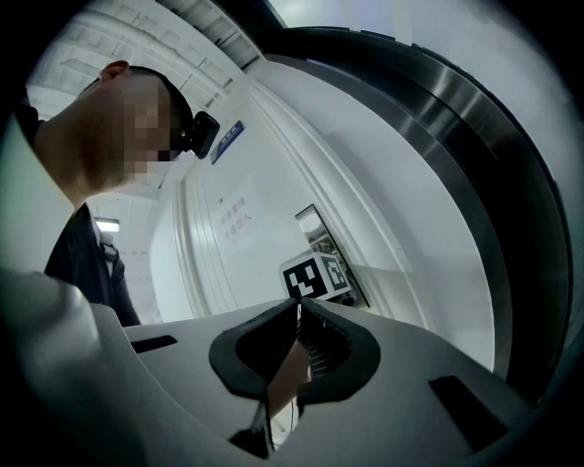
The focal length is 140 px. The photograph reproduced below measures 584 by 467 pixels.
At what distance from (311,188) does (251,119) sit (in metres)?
0.58

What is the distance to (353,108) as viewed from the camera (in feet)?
1.06

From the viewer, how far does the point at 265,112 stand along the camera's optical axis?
0.49 m

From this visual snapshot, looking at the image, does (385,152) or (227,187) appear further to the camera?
(227,187)

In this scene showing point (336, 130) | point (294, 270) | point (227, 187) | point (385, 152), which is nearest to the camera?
point (294, 270)

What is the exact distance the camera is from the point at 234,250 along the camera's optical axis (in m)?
0.55

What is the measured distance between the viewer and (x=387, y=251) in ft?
0.84

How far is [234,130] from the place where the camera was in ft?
2.08

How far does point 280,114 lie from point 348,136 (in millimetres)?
290

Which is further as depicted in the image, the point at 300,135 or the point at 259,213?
the point at 259,213

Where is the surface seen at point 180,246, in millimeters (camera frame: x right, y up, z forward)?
(-723, -96, 735)

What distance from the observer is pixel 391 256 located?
0.25 metres

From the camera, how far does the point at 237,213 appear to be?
554 millimetres

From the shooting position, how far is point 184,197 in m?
0.86

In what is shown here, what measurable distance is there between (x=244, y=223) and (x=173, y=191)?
0.87 metres

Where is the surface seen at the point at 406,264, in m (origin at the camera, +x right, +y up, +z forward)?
(0.230, -0.066, 0.231)

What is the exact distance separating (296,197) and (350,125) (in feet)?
0.91

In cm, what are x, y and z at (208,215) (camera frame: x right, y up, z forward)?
(-45.3, 8.5, 66.7)

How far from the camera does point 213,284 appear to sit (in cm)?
61.2

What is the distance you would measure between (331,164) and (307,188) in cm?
10.6

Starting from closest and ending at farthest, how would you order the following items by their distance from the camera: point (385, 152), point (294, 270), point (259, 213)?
point (294, 270)
point (385, 152)
point (259, 213)

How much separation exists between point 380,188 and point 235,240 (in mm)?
533

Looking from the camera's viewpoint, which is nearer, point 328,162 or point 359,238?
point 359,238
